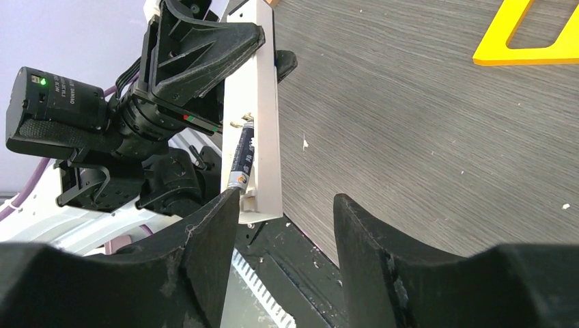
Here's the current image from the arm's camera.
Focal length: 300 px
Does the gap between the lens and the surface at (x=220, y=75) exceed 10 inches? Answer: no
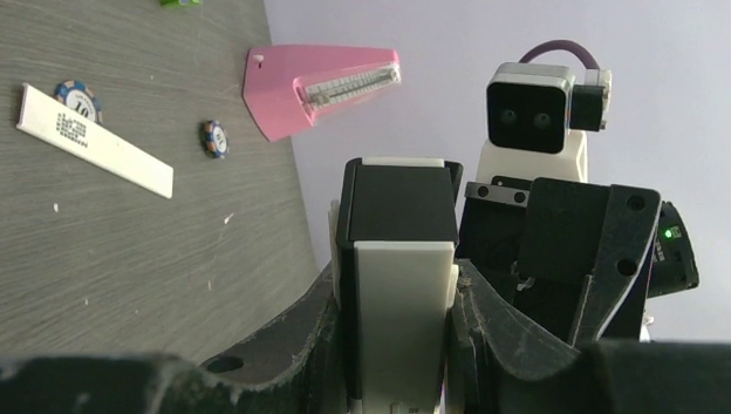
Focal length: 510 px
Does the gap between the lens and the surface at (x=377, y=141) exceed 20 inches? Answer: yes
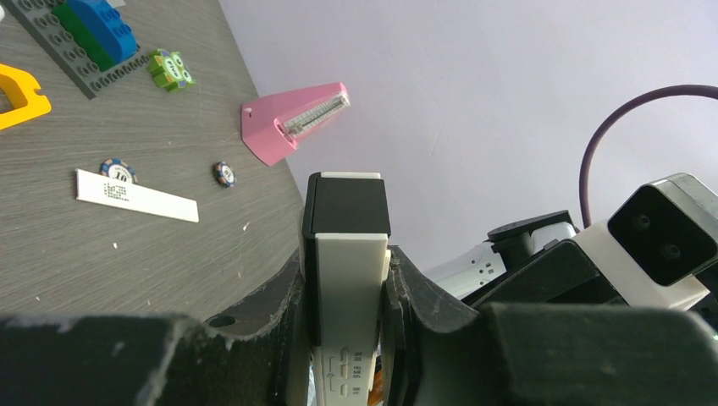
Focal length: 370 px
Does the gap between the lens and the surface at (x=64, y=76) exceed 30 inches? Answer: no
